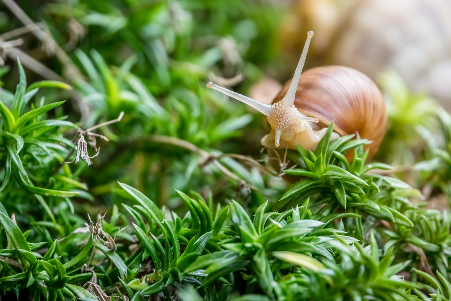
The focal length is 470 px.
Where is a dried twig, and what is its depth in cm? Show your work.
Pixel: (91, 142)
Endpoints: (56, 170), (123, 112)
Apparent size = sqrt((123 - 56)**2 + (170 - 112)**2) = 89 px
Real size ~ 2.1 cm
Distance = focal length * real size / apparent size = 470 * 2.1 / 89 = 11.1 cm
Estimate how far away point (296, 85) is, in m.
0.121
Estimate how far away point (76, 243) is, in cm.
11.7
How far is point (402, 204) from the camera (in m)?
0.120
